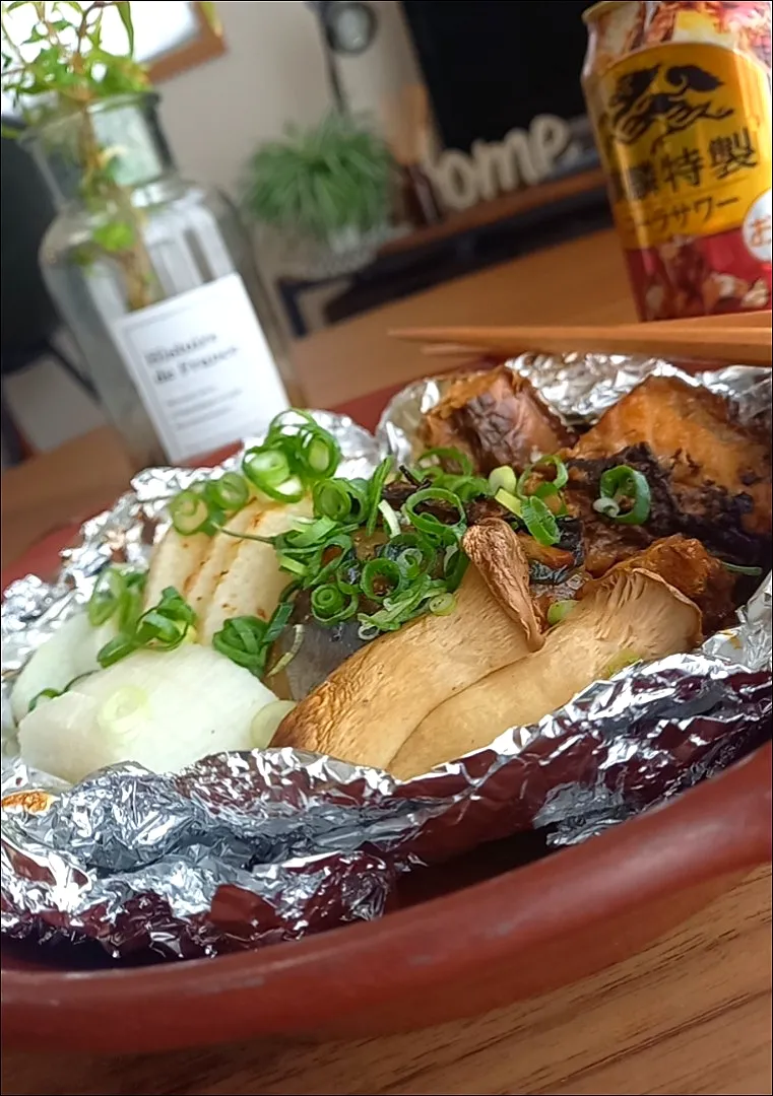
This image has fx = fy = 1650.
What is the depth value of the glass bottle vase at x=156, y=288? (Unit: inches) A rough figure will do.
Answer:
Its depth is about 24in.
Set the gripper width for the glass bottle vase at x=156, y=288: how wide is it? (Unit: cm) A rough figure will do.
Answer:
7cm wide.
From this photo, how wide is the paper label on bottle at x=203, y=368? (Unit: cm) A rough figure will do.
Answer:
I'd say 5cm.
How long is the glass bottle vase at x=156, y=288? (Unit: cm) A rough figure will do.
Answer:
It's 13cm long.
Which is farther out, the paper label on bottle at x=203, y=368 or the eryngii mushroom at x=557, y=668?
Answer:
The paper label on bottle, by depth.
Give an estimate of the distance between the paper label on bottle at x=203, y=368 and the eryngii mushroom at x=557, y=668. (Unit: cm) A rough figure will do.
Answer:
Estimated: 24cm.
